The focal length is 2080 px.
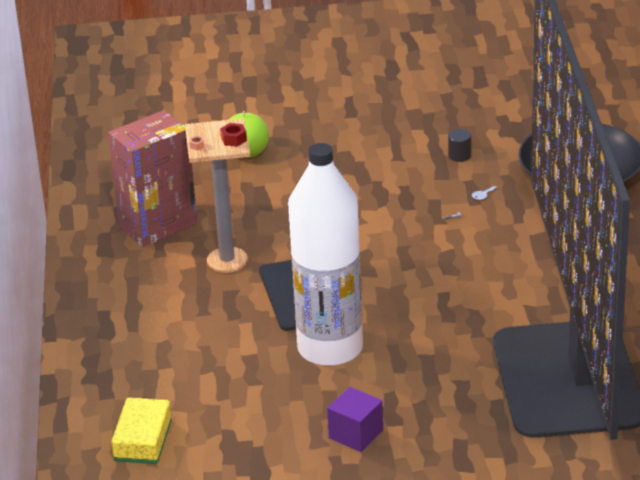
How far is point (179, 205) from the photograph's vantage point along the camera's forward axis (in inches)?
117.54

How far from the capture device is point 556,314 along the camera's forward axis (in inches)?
110.72

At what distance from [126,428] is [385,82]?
939 mm

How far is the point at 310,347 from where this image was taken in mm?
2737

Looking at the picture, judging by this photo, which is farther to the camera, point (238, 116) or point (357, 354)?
point (238, 116)

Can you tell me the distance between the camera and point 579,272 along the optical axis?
8.248 feet

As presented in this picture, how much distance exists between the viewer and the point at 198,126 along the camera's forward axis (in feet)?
9.35

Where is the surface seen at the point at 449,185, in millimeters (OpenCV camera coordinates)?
(192, -81, 3078)

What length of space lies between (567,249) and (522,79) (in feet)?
2.55

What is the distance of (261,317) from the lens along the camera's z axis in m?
2.83

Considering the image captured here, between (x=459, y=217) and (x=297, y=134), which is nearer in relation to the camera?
(x=459, y=217)

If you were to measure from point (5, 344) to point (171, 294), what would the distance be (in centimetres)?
25.4

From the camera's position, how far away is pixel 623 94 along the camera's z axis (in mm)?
3266

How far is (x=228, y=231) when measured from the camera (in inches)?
114.25

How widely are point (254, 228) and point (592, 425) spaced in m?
0.64

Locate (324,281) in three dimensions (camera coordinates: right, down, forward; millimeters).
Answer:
(6, 53, 2664)

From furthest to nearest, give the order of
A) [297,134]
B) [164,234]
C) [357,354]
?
[297,134], [164,234], [357,354]
